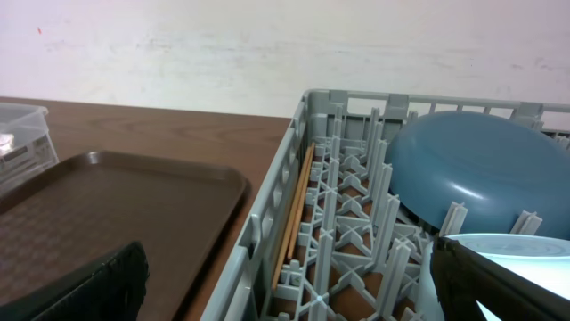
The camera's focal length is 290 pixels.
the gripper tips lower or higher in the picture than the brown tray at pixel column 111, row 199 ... lower
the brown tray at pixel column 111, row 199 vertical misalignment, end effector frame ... down: 13.8 cm
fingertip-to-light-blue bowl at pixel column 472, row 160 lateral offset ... right: 18.8 cm
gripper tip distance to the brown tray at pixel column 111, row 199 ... 37.2 cm
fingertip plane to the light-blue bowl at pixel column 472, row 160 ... 18.8 cm
